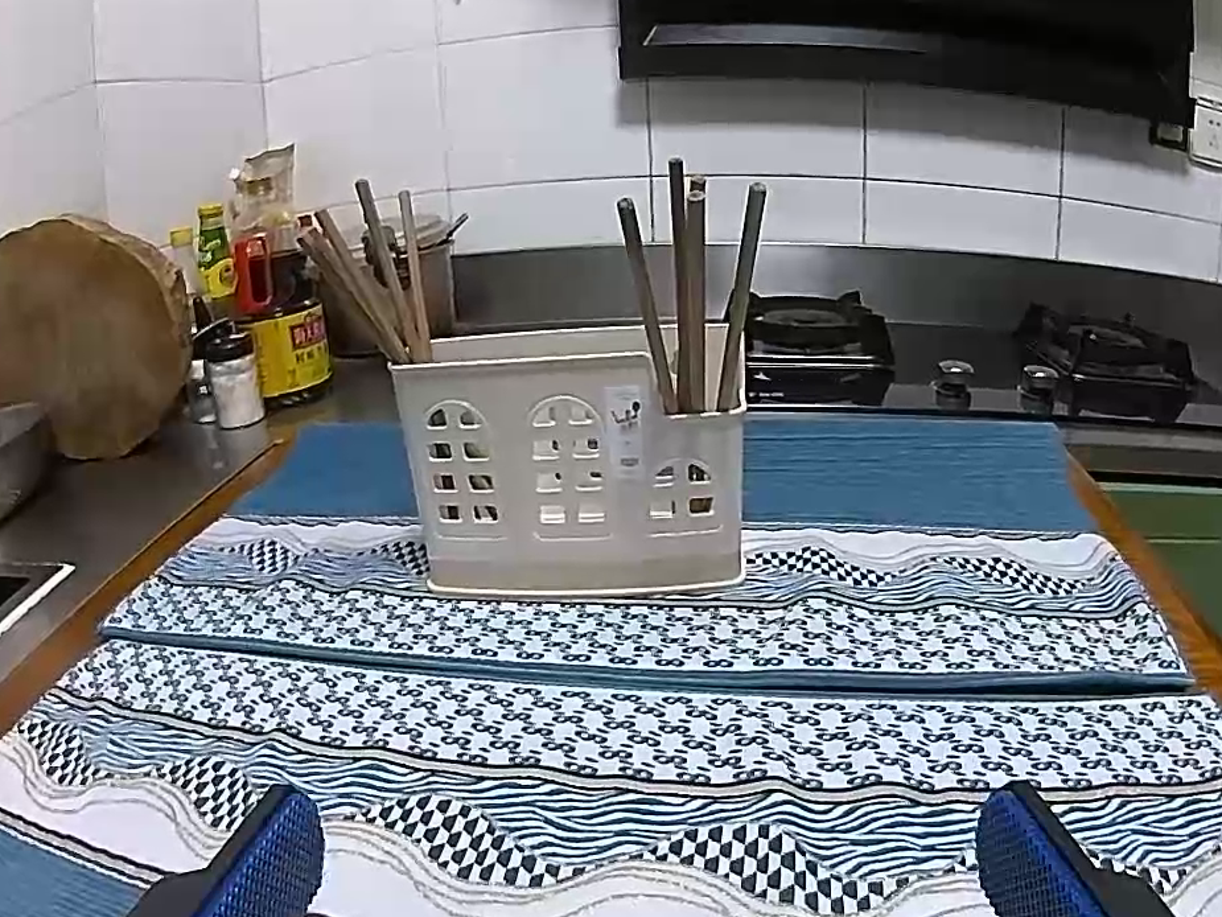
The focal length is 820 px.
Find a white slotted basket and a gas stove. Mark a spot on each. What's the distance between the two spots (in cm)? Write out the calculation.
White slotted basket: pixel (554, 478), depth ≈ 44.5 cm
Gas stove: pixel (818, 353), depth ≈ 95.1 cm
Gap across the image ≈ 33.5 cm
Depth gap = 95.1 - 44.5 = 50.6 cm
Total distance = sqrt(gap across the image^2 + depth gap^2) = sqrt(33.5^2 + 50.6^2) = 60.7 cm
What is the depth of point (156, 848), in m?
0.305
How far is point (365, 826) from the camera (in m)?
0.323
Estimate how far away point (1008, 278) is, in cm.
113.5
